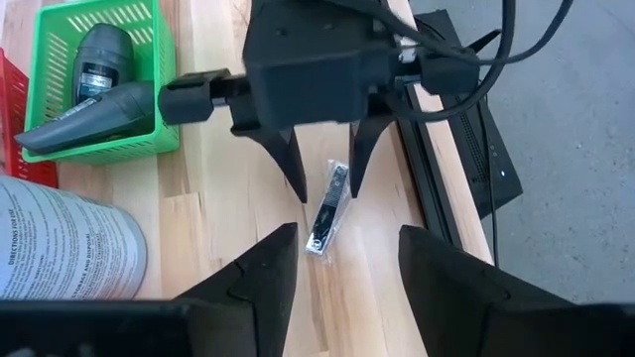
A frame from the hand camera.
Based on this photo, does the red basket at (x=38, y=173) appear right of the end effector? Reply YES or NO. NO.
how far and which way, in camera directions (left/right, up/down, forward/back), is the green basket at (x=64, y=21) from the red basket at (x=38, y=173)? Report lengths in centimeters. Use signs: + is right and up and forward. [0.9, 14.3, 1.8]
